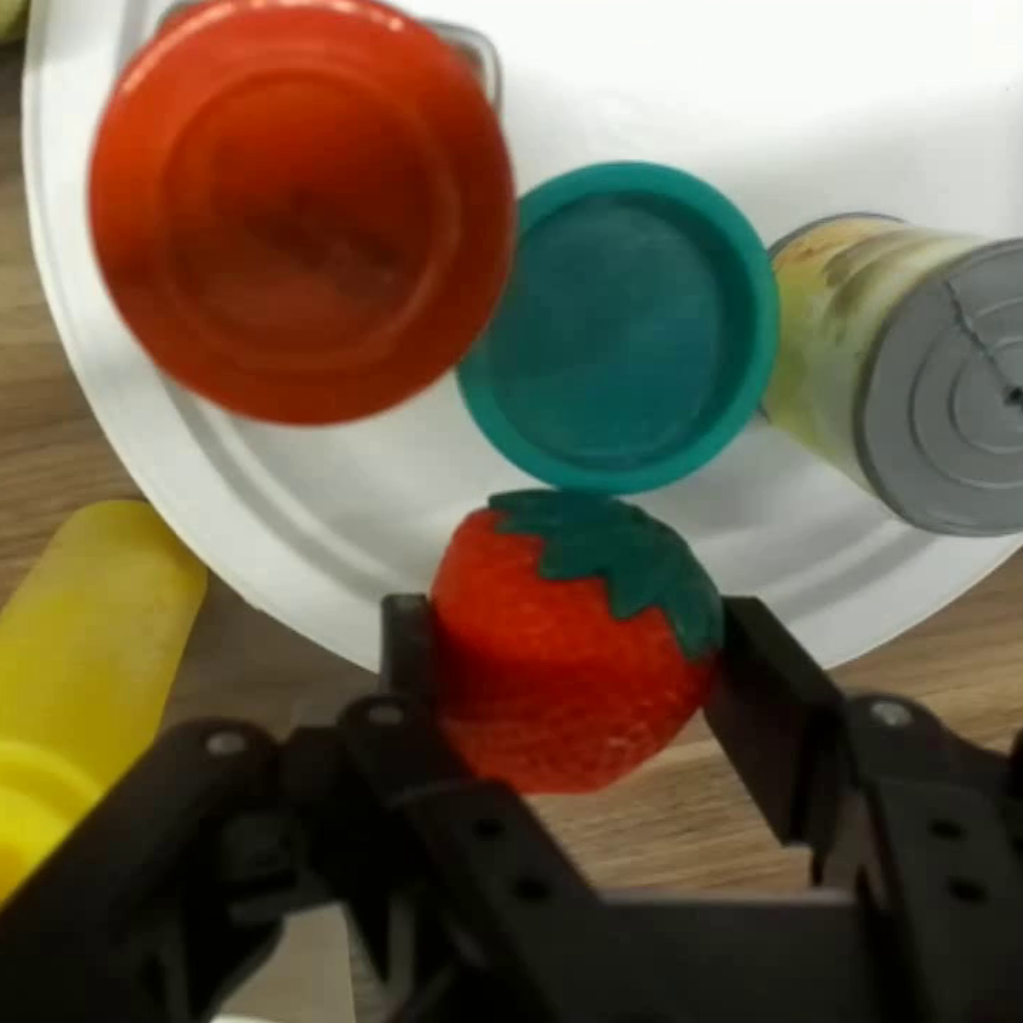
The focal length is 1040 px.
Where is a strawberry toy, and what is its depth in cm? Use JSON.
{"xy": [573, 591], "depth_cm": 14.6}
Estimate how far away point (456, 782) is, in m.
0.105
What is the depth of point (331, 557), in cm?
22.0
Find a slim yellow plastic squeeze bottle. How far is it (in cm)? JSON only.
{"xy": [43, 726], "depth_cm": 15.6}
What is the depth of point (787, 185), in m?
0.202
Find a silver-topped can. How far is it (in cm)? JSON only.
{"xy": [971, 378], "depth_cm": 15.3}
